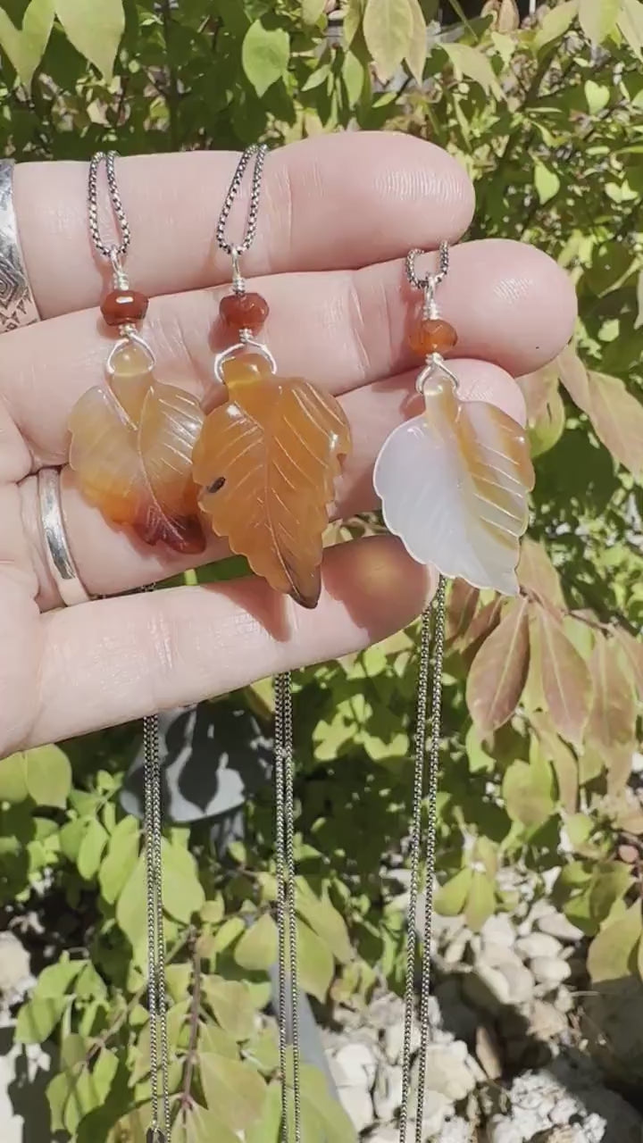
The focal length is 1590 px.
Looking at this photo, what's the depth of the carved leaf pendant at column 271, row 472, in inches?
8.0 in.
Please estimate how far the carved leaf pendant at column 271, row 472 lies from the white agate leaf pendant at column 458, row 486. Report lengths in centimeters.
2.4 cm.
